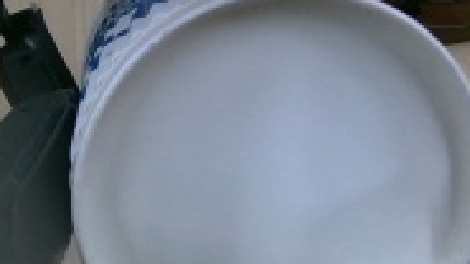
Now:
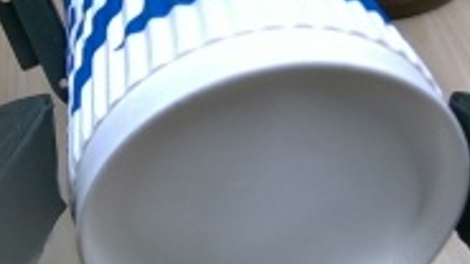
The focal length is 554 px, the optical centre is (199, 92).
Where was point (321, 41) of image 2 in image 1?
moved
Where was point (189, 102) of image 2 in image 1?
moved
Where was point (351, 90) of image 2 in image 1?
moved
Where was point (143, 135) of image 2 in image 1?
moved
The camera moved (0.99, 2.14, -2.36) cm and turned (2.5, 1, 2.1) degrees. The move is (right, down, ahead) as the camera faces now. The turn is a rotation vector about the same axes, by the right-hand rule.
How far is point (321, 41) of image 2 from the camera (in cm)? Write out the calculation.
Match in image 1: it moved, so can't triangulate
Estimated depth ~ 7.2 cm
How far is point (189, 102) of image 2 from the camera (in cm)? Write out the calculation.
Match in image 1: it moved, so can't triangulate
Estimated depth ~ 7.0 cm
